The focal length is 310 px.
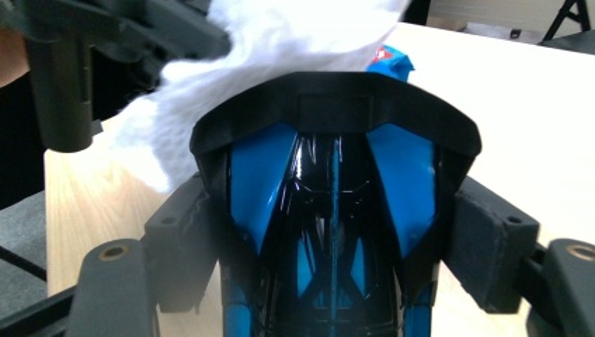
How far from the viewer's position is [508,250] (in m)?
0.064

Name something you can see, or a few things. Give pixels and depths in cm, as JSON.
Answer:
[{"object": "glossy blue-and-black plastic toy", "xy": [330, 211], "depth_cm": 7.6}]

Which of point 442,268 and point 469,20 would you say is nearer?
point 442,268

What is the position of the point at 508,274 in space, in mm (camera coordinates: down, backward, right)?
(23, -66, 46)

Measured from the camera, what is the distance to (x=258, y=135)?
73 millimetres

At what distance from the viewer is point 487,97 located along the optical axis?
33.7 centimetres

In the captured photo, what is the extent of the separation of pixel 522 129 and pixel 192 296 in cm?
33.1

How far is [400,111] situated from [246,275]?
0.053 metres

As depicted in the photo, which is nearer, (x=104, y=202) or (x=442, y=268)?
(x=442, y=268)

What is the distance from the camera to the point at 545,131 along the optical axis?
0.924ft

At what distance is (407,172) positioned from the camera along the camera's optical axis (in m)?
0.073

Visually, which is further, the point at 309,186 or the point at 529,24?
the point at 529,24

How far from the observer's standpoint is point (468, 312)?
0.182 meters

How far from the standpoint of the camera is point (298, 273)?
0.077 meters

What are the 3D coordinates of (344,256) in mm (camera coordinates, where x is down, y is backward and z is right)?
(22, -76, 12)

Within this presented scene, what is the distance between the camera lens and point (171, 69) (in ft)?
0.286

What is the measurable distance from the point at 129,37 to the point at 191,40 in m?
0.020

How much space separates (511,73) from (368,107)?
39.4 centimetres
